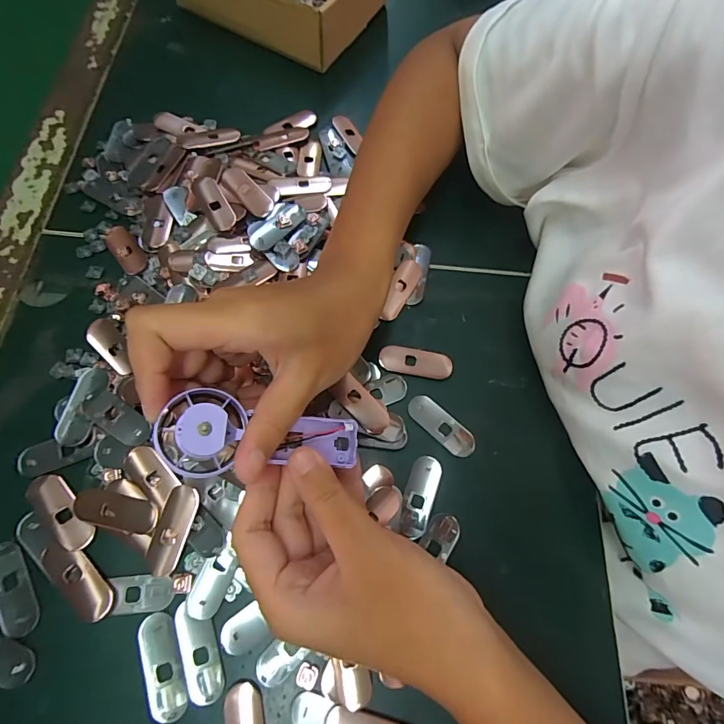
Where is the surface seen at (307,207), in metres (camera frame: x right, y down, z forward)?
(-0.041, -0.116, 0.319)

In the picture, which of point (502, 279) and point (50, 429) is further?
point (502, 279)

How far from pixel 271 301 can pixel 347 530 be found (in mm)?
105

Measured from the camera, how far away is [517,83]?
0.856ft

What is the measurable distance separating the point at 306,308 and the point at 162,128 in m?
0.259

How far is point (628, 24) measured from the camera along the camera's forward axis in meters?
0.191

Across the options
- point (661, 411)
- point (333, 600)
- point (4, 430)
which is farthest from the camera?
point (4, 430)

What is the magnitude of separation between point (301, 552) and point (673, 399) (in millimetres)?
196

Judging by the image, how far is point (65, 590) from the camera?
0.234 m

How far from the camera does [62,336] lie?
0.288m

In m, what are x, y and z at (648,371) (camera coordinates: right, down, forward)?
(0.143, 0.005, 0.212)

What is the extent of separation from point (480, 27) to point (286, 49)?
19.9 centimetres

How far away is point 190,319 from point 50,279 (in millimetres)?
207

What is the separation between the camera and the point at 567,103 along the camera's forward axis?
0.236 metres

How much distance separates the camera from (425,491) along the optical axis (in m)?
0.263

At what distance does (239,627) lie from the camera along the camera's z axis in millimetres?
232

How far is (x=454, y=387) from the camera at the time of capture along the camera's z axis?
29.0 centimetres

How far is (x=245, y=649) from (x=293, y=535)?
0.081 meters

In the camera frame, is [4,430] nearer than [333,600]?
No

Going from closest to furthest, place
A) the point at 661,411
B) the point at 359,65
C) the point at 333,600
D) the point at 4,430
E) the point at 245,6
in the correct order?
the point at 333,600 → the point at 661,411 → the point at 4,430 → the point at 245,6 → the point at 359,65

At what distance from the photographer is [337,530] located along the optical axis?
0.179m

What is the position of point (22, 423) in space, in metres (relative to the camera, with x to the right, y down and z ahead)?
(-0.211, 0.038, 0.265)
